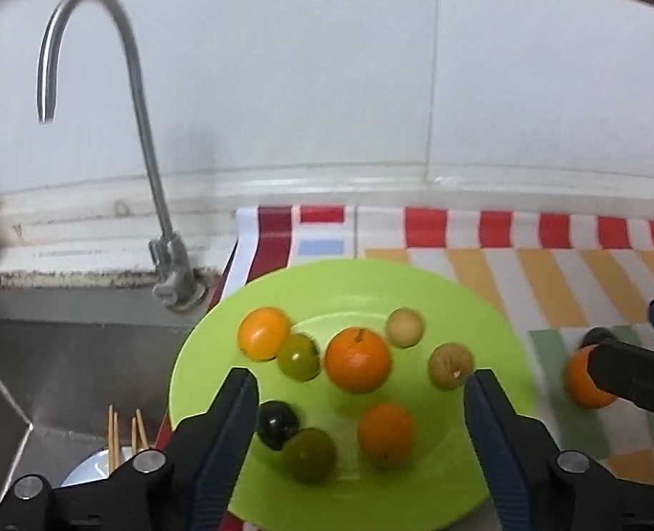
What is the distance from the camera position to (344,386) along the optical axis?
0.249 m

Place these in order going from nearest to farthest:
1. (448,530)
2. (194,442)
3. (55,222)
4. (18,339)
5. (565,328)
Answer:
1. (194,442)
2. (448,530)
3. (565,328)
4. (18,339)
5. (55,222)

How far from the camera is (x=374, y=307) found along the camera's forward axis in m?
0.319

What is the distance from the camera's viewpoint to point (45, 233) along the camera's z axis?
0.431 metres

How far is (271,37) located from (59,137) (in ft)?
0.806

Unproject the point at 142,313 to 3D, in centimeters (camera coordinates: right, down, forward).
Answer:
(-16.2, 4.2, 36.1)

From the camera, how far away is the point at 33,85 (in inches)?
13.69

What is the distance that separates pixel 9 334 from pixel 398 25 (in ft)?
1.555

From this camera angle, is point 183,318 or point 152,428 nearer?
point 183,318

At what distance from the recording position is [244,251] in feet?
1.314

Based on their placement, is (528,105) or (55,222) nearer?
(528,105)

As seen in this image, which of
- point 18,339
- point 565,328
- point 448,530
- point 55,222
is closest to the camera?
point 448,530

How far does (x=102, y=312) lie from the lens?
1.189 feet

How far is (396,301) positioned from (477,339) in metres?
0.067

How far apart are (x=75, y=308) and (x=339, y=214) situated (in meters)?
0.268

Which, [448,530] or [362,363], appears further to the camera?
[362,363]

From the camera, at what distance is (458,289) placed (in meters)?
0.312

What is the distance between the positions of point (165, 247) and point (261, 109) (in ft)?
0.480

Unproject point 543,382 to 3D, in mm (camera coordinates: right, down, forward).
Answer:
(143, 79, 260)

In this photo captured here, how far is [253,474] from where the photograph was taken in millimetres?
209

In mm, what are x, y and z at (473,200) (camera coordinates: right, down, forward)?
(138, -62, 398)

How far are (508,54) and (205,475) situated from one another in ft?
1.256

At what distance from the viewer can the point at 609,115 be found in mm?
351
